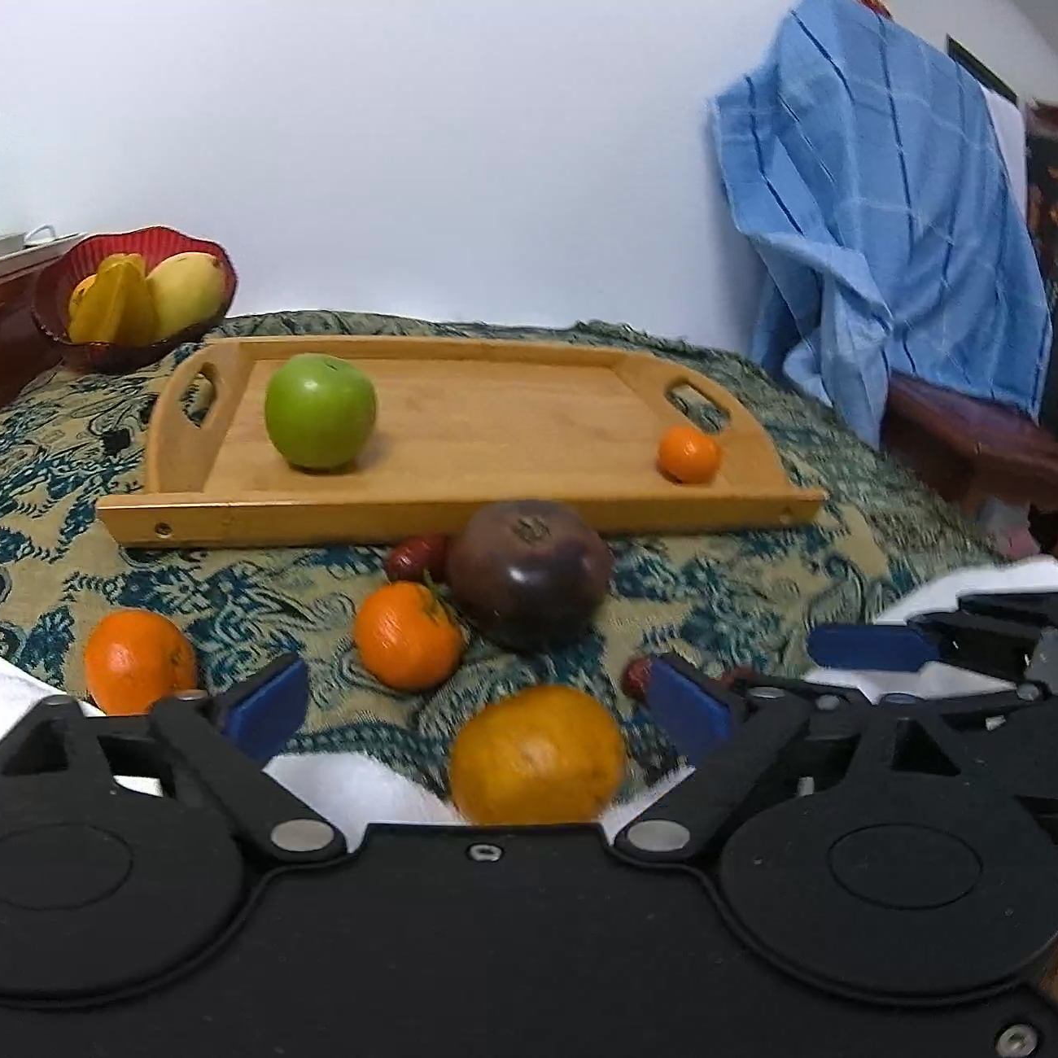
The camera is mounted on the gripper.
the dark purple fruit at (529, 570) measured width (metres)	0.061
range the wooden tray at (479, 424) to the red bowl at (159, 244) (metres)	0.482
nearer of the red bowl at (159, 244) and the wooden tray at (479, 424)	wooden tray
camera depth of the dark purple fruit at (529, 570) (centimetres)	22.7
